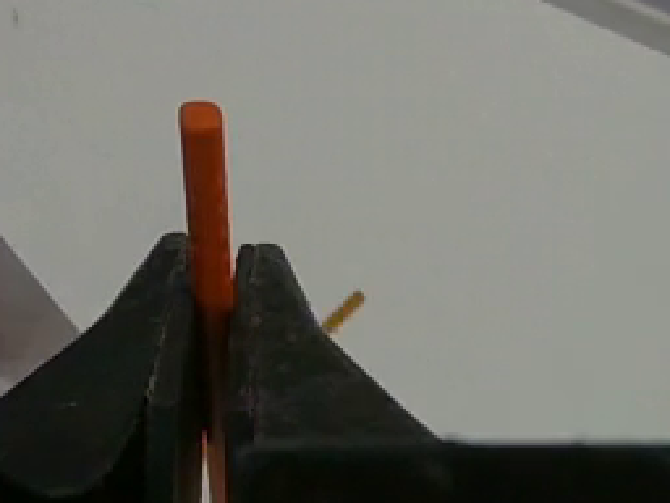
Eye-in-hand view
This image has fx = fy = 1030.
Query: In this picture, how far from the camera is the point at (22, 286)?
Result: roughly 0.313 m
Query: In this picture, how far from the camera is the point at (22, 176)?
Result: roughly 0.419 m
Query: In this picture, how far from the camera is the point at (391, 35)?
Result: roughly 0.516 m
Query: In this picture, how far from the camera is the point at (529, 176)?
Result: roughly 0.513 m
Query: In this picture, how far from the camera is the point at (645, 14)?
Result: roughly 0.597 m
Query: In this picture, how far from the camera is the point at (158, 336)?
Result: roughly 0.106 m
